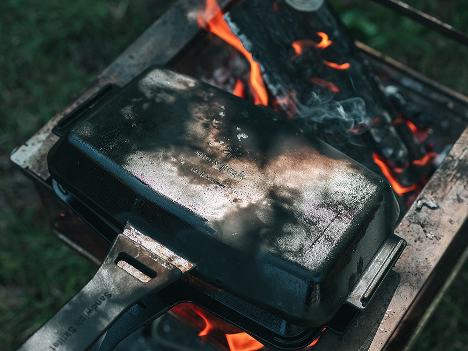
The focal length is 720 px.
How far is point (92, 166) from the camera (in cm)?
51.1
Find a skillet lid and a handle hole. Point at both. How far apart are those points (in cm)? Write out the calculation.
Skillet lid: pixel (230, 192), depth: about 49.1 cm
Handle hole: pixel (135, 267), depth: about 47.6 cm
Difference in the image plane: about 8.0 cm
Depth difference = 49.1 - 47.6 = 1.5 cm
Straight-line distance = sqrt(difference in the image plane^2 + depth difference^2) = sqrt(8.0^2 + 1.5^2) = 8.1 cm
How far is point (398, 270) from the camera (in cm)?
54.5
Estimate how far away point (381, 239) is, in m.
0.51
